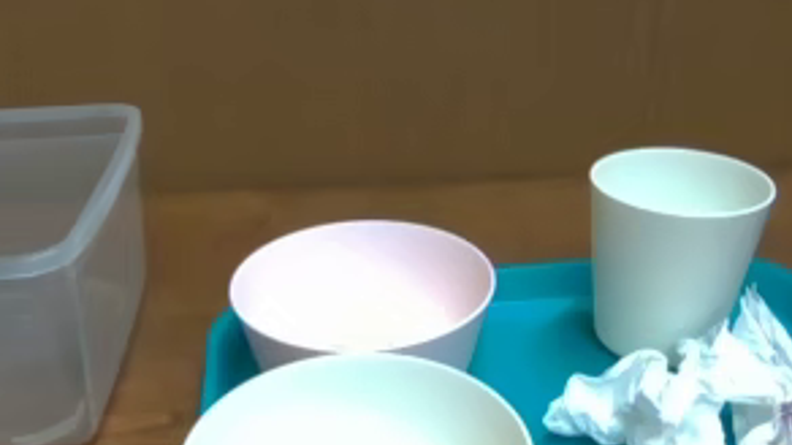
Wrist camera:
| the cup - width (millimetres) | 63 |
